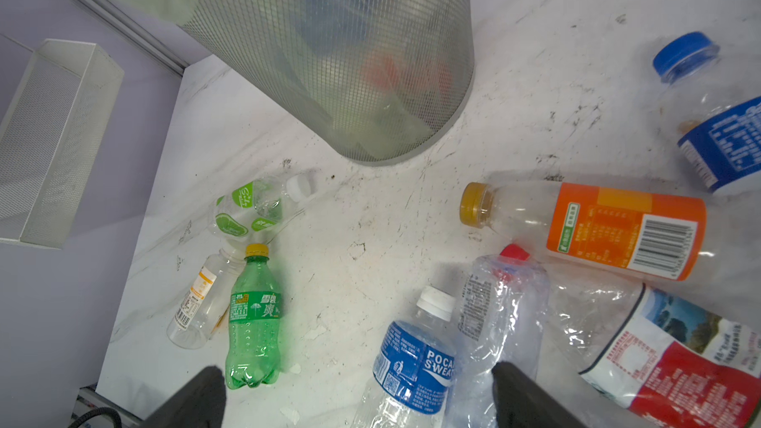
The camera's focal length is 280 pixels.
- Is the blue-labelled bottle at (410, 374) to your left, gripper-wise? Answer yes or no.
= No.
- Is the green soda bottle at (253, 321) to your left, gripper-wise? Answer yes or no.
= Yes.
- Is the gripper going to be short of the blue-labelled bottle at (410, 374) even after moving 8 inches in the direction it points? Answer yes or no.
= No.
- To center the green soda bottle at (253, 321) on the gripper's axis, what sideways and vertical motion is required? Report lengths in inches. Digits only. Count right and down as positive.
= [-4.6, 6.4]
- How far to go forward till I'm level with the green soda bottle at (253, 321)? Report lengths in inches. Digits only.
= 7.2
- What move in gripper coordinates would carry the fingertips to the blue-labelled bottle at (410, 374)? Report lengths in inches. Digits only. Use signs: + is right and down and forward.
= [1.8, 4.7, 3.4]
